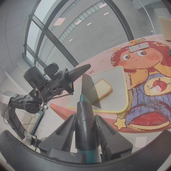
Who's closer to the camera, the surface at (119, 71) or the surface at (104, 99)?
[a] the surface at (119, 71)
[b] the surface at (104, 99)
Answer: [b] the surface at (104, 99)
Find the depth of the bread at (104, 87).
[a] 32.9 cm
[b] 18.2 cm
Answer: [b] 18.2 cm
Less than 10 cm between the lens and the surface at (47, 85)?
[a] Yes
[b] No
Answer: [b] No
Work out how far the surface at (104, 99) is from the bread at (104, 87).
[a] 4.0 cm
[b] 6.1 cm
[c] 2.7 cm
Answer: [a] 4.0 cm
Distance of the surface at (118, 47) from the lens?
[a] 17.3 cm
[b] 25.2 cm
[c] 36.7 cm
Answer: [c] 36.7 cm
